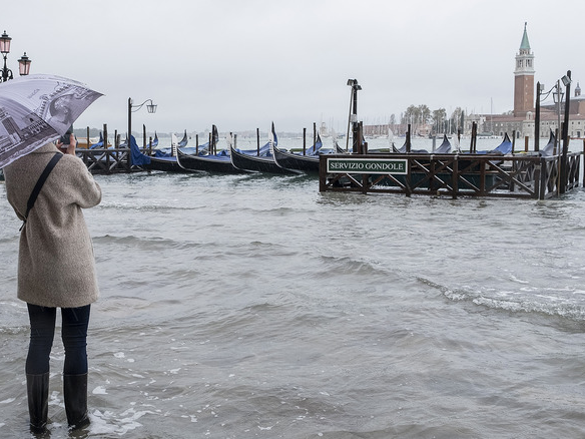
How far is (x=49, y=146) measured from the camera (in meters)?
2.94

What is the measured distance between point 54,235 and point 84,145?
1882 inches

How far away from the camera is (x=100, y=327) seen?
202 inches

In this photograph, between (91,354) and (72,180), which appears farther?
(91,354)

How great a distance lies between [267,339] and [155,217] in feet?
30.0

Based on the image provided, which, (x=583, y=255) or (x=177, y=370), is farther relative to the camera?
(x=583, y=255)

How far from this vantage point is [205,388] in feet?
12.6

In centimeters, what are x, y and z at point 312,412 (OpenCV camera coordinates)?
(10, 98, 349)

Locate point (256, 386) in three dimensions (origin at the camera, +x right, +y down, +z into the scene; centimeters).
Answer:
(-20, 93, 387)

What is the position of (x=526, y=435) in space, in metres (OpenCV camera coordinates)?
(1.09, 1.01, 3.21)

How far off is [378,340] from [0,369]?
242 cm

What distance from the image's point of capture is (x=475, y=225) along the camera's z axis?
11.8m

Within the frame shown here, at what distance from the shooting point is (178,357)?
4.41 meters

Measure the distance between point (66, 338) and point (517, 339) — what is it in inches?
121

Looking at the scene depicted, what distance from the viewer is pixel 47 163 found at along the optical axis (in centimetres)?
290

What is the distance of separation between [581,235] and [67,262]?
9230mm

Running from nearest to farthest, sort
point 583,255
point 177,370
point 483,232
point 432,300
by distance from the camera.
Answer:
point 177,370 < point 432,300 < point 583,255 < point 483,232

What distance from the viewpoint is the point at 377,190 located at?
1848 centimetres

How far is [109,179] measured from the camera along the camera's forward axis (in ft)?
102

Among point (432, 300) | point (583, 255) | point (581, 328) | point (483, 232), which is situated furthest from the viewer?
point (483, 232)

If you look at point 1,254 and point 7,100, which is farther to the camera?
point 1,254

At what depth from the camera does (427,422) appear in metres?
3.35

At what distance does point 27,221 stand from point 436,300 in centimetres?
392
